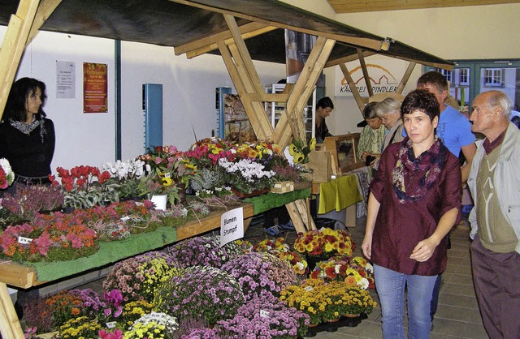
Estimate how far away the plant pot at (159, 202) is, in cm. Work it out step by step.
Edge pixels: (150, 200), (167, 200)
True span ≈ 12.0 cm
Apparent span = 167 - 150 = 17 px
Focal length ≈ 610 px
Distance = focal length * true span / apparent span = 610 * 12.0 / 17 = 430.6 cm
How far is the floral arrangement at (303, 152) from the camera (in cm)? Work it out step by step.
Edge pixels: (288, 146), (315, 146)
True span ≈ 29.5 cm
Apparent span = 315 - 288 = 27 px
Distance = focal length * true span / apparent span = 610 * 29.5 / 27 = 666.5 cm
